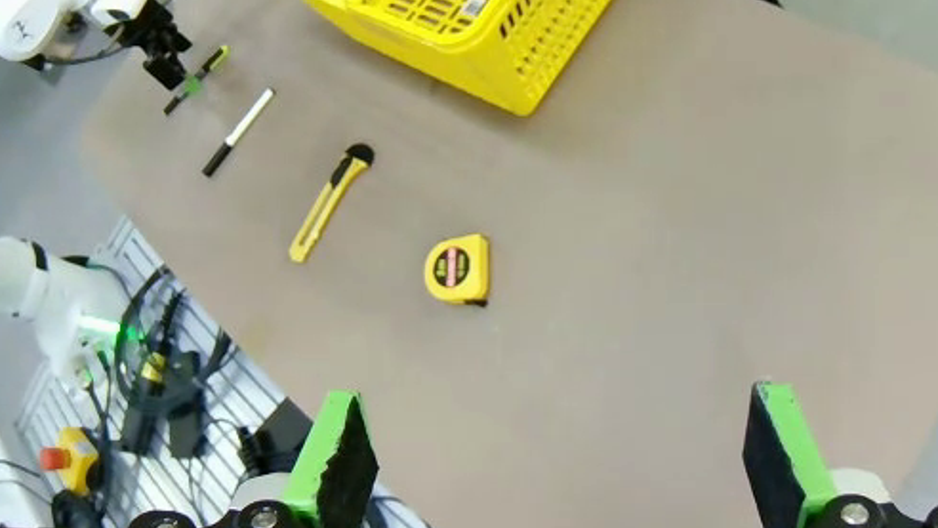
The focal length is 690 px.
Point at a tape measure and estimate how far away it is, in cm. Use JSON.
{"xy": [456, 264], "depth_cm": 62.5}
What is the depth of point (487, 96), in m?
0.668
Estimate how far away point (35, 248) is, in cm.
79.9
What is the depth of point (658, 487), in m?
0.522
